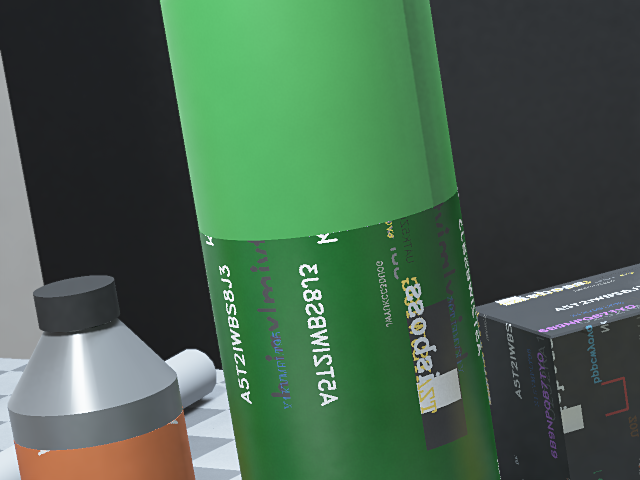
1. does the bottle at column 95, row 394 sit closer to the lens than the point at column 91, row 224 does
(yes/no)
Yes.
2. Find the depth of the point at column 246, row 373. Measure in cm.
80.8
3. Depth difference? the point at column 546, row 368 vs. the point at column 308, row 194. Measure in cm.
13.8
